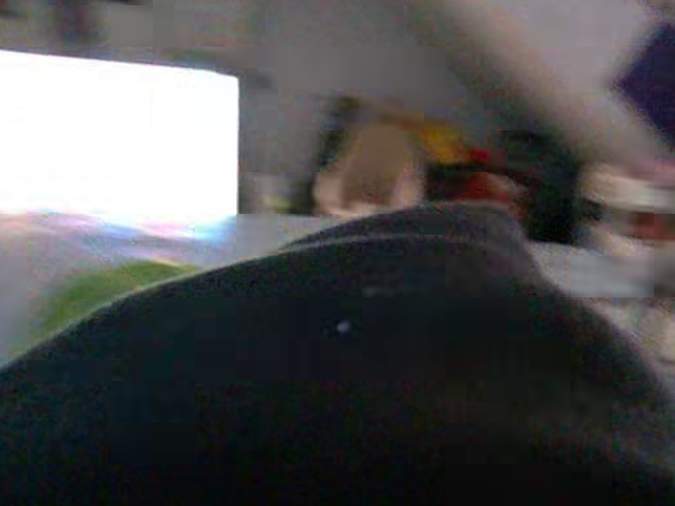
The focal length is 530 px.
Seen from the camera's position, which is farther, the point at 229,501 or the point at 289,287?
the point at 289,287

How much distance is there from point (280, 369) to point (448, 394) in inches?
0.81

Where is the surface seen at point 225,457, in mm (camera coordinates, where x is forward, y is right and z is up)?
(55, -12, -22)

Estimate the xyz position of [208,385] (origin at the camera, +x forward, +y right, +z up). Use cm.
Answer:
(6.0, -1.5, -1.5)

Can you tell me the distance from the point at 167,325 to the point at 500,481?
0.04 meters

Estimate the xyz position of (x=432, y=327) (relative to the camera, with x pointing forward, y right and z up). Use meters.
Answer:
(0.072, 0.013, -0.010)

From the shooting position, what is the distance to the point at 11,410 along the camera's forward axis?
60 millimetres

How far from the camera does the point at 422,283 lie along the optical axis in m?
0.08

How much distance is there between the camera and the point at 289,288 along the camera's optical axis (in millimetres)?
73

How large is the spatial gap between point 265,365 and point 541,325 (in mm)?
41

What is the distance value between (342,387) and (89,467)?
2.8 cm

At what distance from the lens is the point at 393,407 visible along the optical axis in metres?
0.06

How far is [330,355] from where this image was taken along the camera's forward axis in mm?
65

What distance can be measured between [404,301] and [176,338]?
0.03 metres

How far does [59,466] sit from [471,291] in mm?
57

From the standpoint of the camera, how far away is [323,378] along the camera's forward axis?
0.06 meters

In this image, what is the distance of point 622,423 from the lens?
65 mm

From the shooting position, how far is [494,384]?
0.07 metres

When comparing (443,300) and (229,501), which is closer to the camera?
(229,501)

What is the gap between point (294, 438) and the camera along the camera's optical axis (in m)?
0.06
